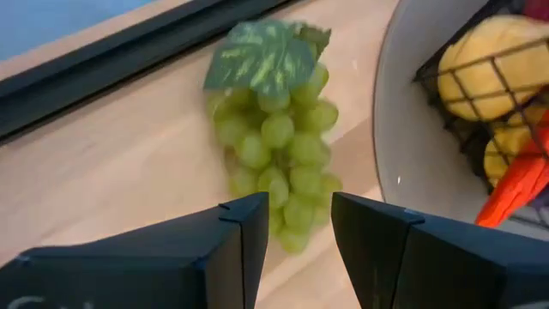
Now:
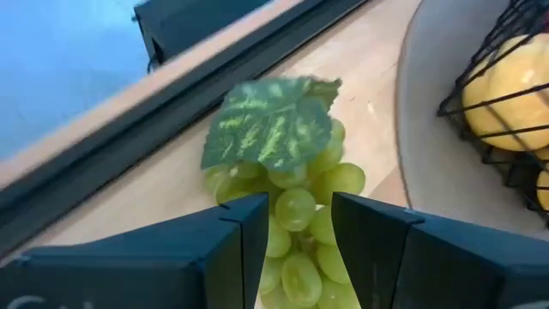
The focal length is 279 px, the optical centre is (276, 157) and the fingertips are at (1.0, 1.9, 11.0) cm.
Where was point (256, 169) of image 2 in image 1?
[247, 94]
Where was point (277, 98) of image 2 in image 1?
[271, 37]
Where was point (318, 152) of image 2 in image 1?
[300, 84]
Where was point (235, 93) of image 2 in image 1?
[237, 30]
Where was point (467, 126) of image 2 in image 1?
[436, 92]
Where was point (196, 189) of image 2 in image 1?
[194, 105]
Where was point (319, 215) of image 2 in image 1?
[295, 139]
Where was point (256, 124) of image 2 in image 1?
[251, 56]
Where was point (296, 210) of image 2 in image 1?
[278, 132]
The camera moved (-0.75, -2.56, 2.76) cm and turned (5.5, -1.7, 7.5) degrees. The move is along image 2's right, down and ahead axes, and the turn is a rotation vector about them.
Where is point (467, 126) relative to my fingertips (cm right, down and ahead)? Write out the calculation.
Same point in image 1: (436, 92)
Lens distortion: small
With the camera's turn undone = (436, 92) rotated by (-5.5, 1.7, -7.5) degrees = (435, 98)
Shift in x = 435 - 467 = -32 px
Pixels from centre = 435 - 276 = 159 px
Depth = (focal length · move right - pixels from centre · move ahead) / shift = (279 · (-0.75) - 159 · 2.76) / (-32) = (-209.25 - 438.84) / (-32) = -648.09 / (-32) = 20.3 cm
Right of the camera ≈ 14.1 cm
Down from the camera ≈ -2.3 cm
From the fingertips = (right, down, depth) - fingertips = (14.1, -2.3, 20.3) - (1.0, 1.9, 11.0) = (13.1, -4.2, 9.3) cm
Between the fingers? no
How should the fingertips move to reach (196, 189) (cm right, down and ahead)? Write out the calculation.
Same point in image 1: (194, 105)
Lens distortion: small
With the camera's turn undone = (194, 105) rotated by (-5.5, 1.7, -7.5) degrees = (200, 143)
Shift in y = 143 - 189 = -46 px
Pixels from centre = 143 - 157 = -14 px
Depth = (focal length · move down - pixels from centre · move ahead) / shift = (279 · (-2.56) - (-14) · 2.76) / (-46) = (-714.24 - (-38.64)) / (-46) = -675.6 / (-46) = 14.7 cm
Right of the camera = (x - centre x) · depth / focal length = (196 - 276) · 14.7 / 279 = -4.2 cm
Down from the camera = (y - centre y) · depth / focal length = (189 - 157) · 14.7 / 279 = 1.7 cm
From the fingertips = (right, down, depth) - fingertips = (-4.2, 1.7, 14.7) - (1.0, 1.9, 11.0) = (-5.2, -0.2, 3.7) cm
Between the fingers? no
